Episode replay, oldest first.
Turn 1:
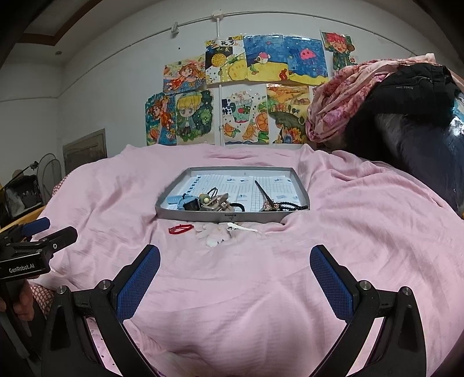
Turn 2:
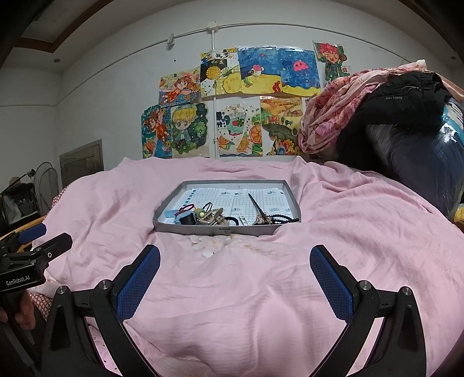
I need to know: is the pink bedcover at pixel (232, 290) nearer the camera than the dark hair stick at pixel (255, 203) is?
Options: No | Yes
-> Yes
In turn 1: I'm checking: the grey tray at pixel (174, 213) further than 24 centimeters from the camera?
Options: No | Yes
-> Yes
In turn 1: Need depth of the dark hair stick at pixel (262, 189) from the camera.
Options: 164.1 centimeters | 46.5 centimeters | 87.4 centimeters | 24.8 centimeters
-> 46.5 centimeters
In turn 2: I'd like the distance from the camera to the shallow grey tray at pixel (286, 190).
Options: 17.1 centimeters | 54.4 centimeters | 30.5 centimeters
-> 54.4 centimeters
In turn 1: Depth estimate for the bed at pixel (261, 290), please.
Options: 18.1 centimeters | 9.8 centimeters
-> 18.1 centimeters
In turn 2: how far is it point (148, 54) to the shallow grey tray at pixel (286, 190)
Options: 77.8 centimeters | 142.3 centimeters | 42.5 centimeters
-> 142.3 centimeters
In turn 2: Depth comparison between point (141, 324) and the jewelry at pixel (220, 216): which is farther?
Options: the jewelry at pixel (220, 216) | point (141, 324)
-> the jewelry at pixel (220, 216)
